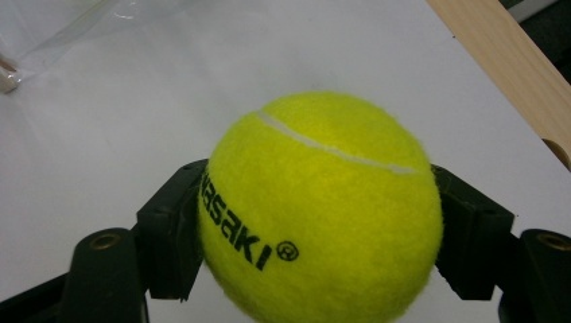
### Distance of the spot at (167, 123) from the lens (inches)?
8.5 in

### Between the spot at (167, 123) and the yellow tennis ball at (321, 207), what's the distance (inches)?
7.3 in

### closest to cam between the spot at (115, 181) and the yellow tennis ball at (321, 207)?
the yellow tennis ball at (321, 207)

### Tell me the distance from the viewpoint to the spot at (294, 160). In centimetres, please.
6.5 cm

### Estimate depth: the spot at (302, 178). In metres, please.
0.063 m

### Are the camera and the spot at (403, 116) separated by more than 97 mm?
yes

